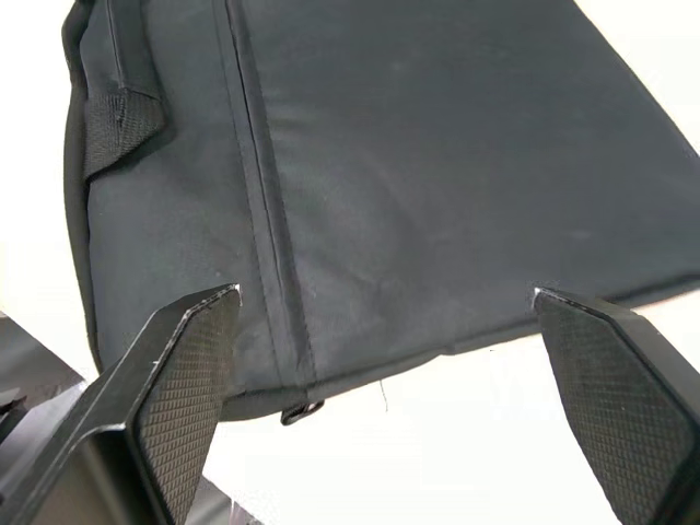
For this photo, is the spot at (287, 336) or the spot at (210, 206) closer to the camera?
spot at (287, 336)
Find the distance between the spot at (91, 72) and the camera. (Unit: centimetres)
27.5
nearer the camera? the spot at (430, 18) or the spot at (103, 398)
spot at (103, 398)
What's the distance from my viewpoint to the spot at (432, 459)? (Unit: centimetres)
16.9
